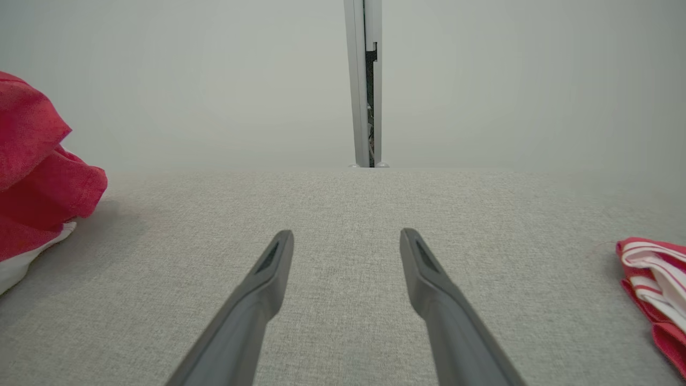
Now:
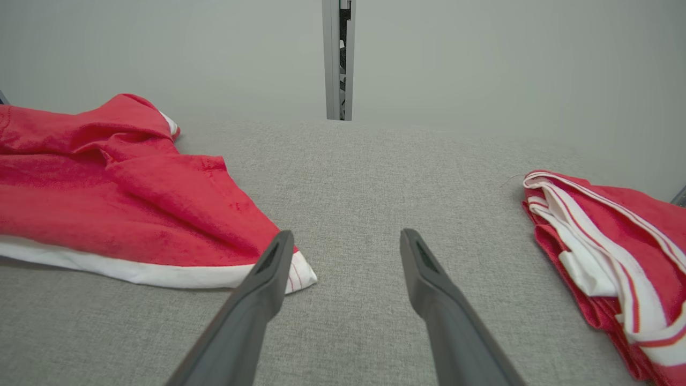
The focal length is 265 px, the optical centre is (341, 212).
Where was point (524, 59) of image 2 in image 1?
[568, 84]
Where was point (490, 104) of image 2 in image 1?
[532, 134]
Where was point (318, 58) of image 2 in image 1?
[345, 102]
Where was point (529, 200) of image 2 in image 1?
[634, 282]
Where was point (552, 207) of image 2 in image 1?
[668, 294]
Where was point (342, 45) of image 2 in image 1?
[369, 87]
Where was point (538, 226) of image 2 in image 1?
[657, 325]
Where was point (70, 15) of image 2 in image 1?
[109, 79]
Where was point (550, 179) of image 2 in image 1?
[660, 255]
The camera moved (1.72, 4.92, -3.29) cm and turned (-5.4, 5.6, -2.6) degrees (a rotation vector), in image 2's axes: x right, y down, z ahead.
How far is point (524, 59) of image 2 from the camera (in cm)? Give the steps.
Same point in image 1: (568, 84)
Lens distortion: too large to triangulate
Estimated depth ≈ 56.0 cm
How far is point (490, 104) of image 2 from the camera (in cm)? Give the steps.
Same point in image 1: (532, 134)
Lens distortion: small
Without the rotation = (532, 134) rotated by (5.4, -5.6, 2.6) degrees = (504, 120)
Disparity in y = 120 − 104 = 16 px
Pixels from centre = 120 − 212 = -92 px
Depth = (focal length × move down − pixels from centre × move ahead) / disparity = (265 × 4.92 − (-92) × (-3.29)) / 16 = (1303.8 − 302.68) / 16 = 1001.12 / 16 = 62.6 cm
